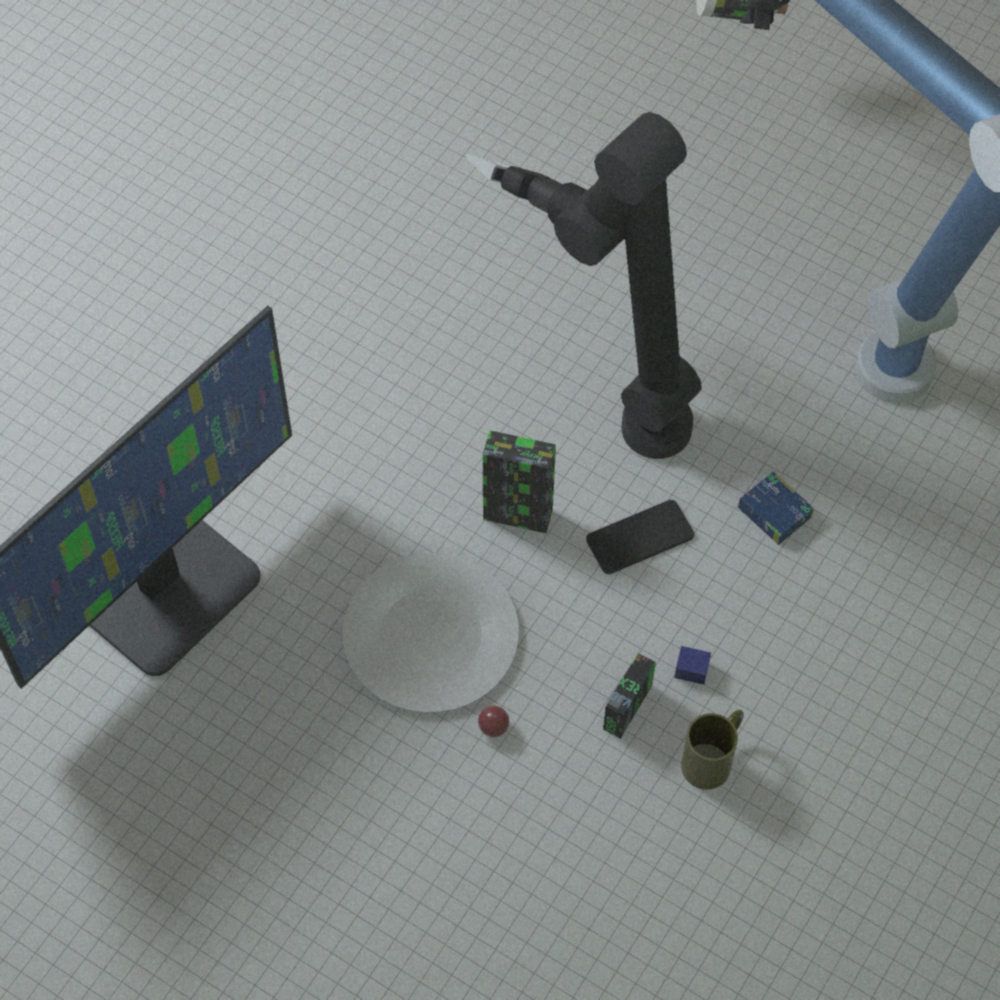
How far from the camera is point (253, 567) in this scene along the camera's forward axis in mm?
3049

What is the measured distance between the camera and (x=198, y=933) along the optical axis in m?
2.804

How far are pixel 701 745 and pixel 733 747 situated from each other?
11.2 cm

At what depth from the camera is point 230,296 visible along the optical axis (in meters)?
3.283

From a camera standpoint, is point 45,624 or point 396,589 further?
point 396,589

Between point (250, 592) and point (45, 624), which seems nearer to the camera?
point (45, 624)

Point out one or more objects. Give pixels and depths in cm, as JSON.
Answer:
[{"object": "block", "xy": [692, 665], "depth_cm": 295.3}]

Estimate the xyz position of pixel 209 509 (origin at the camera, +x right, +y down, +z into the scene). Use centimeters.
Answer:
(-39.6, 1.3, 297.0)

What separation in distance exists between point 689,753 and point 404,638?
43.7cm

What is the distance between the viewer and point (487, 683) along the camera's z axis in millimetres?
2960

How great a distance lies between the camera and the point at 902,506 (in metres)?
3.110

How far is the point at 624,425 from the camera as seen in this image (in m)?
3.137

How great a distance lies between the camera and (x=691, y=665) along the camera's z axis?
2.953 m

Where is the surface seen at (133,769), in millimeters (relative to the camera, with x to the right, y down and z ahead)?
(-490, 360, 2913)

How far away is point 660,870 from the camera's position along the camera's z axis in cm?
284.6

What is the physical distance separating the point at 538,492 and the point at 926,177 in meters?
0.883

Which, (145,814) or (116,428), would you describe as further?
(116,428)

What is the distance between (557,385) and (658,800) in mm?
661
